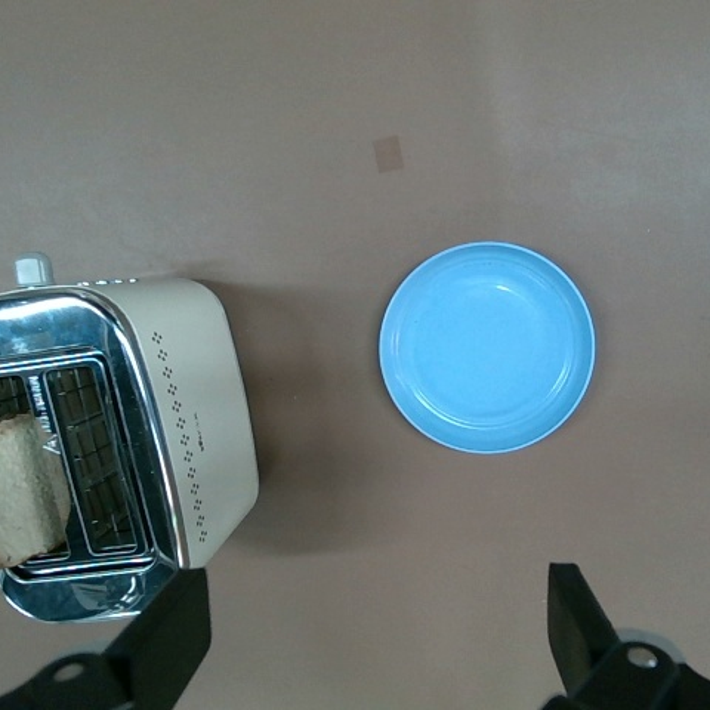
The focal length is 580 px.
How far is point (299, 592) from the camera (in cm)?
61.5
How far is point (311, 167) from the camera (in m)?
0.535
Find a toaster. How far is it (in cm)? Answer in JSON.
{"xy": [123, 366], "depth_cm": 39.0}
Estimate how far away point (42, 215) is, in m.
0.559
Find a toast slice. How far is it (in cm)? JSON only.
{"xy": [5, 488], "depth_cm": 39.0}
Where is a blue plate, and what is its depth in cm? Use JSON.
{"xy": [488, 332], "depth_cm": 54.4}
